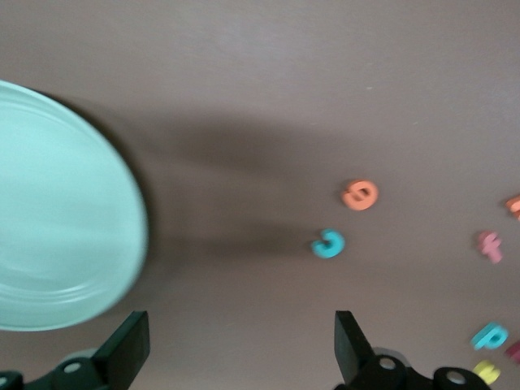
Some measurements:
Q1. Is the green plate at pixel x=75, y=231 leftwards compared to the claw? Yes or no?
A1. Yes.

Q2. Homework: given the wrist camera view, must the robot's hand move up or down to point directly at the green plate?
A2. Up.

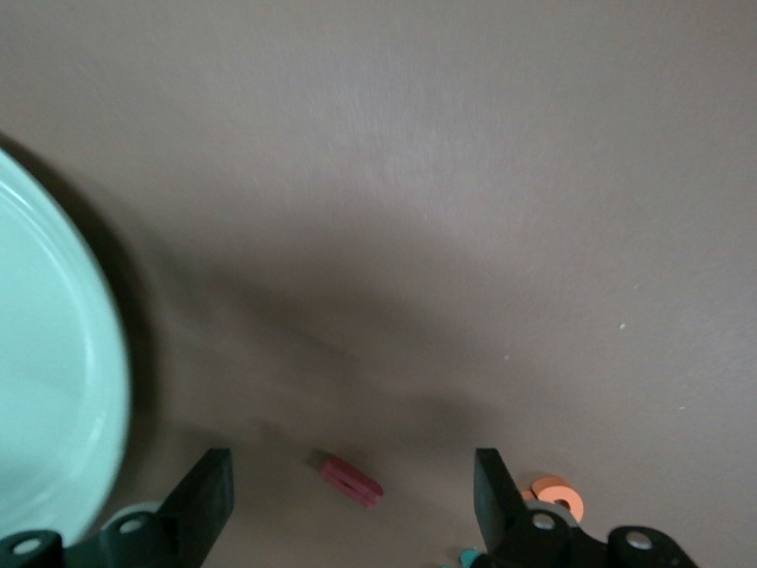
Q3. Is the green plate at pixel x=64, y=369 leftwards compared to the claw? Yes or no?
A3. Yes.

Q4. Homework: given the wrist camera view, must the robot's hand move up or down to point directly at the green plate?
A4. Up.

